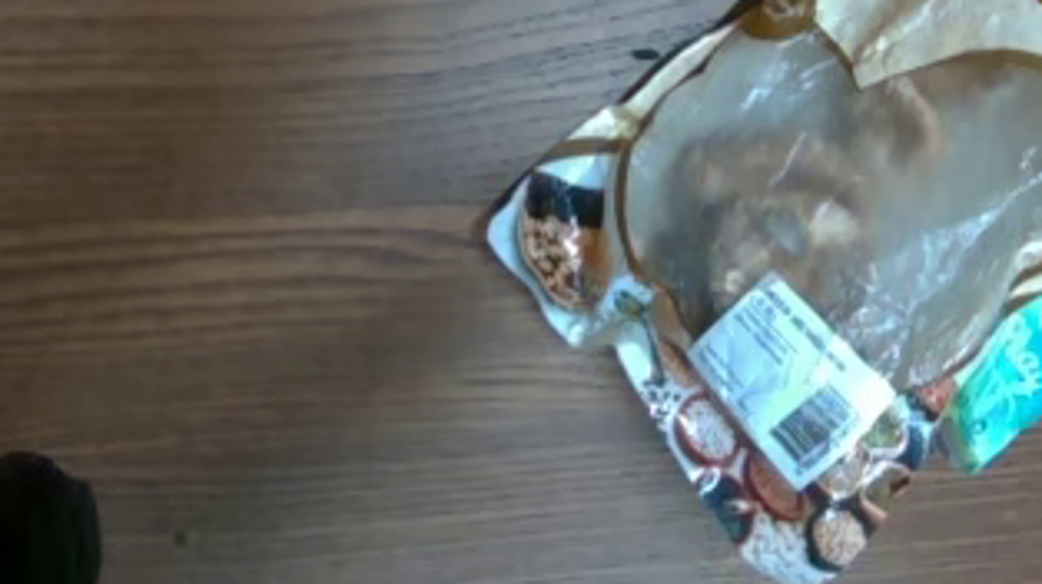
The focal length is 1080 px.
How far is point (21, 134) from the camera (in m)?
0.314
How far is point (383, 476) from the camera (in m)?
0.332
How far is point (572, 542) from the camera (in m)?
0.342
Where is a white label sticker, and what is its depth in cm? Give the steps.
Position in the image: (804, 396)
Opposite edges: (722, 316), (851, 445)
Size in pixels = sqrt((851 - 722)^2 + (445 - 316)^2) = 182 px
True size: about 4.8 cm
Depth = focal length * true size / size in pixels = 1080 * 4.8 / 182 = 28.5 cm
